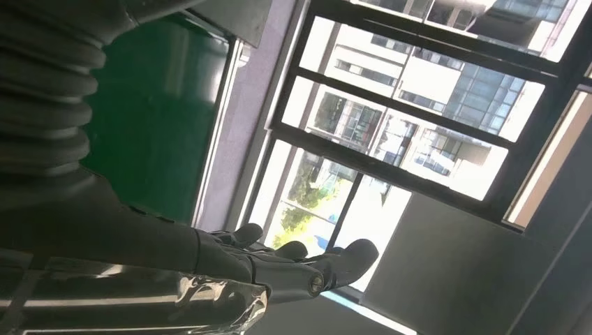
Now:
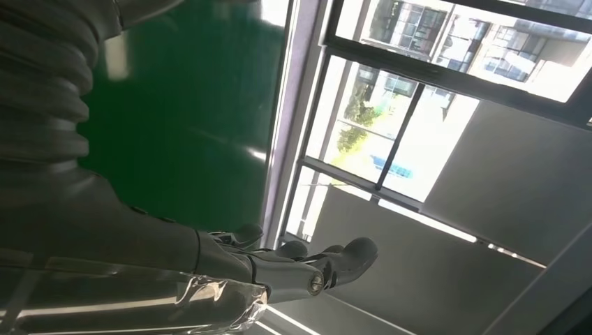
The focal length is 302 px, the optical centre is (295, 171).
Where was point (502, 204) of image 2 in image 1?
[439, 295]
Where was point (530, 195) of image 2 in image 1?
[463, 286]
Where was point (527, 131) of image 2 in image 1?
[455, 223]
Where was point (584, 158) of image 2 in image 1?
[504, 251]
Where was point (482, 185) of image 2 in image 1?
[419, 274]
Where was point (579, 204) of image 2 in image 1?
[506, 297]
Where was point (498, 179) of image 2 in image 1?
[433, 268]
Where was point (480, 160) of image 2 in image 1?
[416, 249]
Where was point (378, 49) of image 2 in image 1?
[321, 139]
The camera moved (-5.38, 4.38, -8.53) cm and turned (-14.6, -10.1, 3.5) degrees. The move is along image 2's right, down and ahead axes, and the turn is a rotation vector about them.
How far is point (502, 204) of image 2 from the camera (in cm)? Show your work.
In image 1: (439, 295)
Lens distortion: small
Without the rotation = (439, 295) rotated by (14.6, 10.1, -3.5) degrees = (504, 209)
Parallax in y = 209 − 204 = 5 px, too small to triangulate
Estimated depth ≈ 252.4 cm
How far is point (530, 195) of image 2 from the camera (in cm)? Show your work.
In image 1: (463, 286)
Lens distortion: small
Without the rotation = (463, 286) rotated by (14.6, 10.1, -3.5) degrees = (533, 200)
Parallax in y = 200 − 195 = 5 px, too small to triangulate
Estimated depth ≈ 241.9 cm
